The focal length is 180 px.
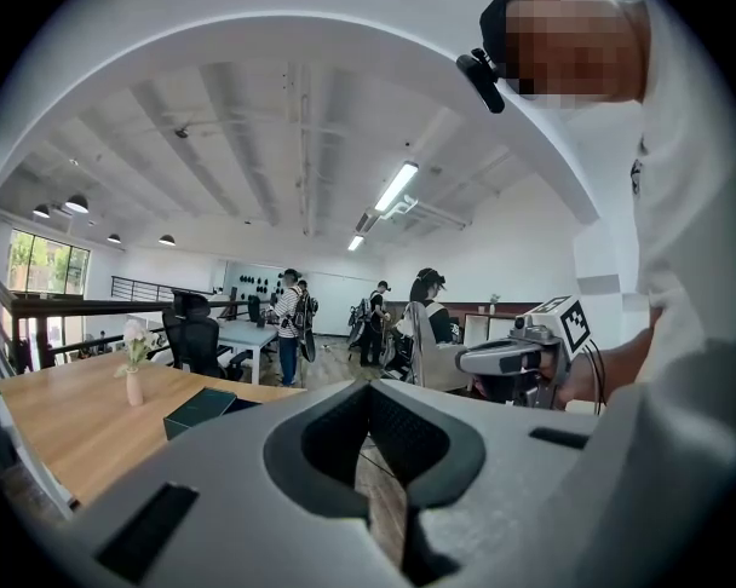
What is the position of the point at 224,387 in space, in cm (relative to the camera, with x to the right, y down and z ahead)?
(-65.5, 43.6, 65.5)

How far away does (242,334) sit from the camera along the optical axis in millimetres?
1635

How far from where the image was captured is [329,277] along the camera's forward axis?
5.531 metres

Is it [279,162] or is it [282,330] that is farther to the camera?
[279,162]

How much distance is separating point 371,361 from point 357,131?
3933 millimetres

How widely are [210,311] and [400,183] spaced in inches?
98.95

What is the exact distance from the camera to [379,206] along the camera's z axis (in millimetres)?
2882

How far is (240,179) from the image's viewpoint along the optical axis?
317.5 centimetres

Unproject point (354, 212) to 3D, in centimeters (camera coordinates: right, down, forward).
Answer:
(-32.7, -196.5, 415.6)

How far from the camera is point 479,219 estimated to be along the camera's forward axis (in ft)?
8.821

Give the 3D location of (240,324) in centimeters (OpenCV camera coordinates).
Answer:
(-164.6, 40.5, 205.6)

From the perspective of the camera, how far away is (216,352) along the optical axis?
3.329 feet

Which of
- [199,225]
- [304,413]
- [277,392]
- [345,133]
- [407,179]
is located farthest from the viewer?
[199,225]

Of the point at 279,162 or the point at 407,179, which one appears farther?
the point at 279,162

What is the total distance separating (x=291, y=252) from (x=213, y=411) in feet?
18.156

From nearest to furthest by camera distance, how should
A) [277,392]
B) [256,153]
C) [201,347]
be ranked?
[277,392] → [201,347] → [256,153]

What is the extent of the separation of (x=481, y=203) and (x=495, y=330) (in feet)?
7.244

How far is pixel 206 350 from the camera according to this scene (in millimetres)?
963

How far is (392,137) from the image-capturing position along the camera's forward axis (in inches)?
78.44

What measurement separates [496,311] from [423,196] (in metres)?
2.225

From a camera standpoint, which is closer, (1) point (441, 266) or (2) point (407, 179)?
(2) point (407, 179)

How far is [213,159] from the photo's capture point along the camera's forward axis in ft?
8.025

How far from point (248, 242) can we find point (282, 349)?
4557mm
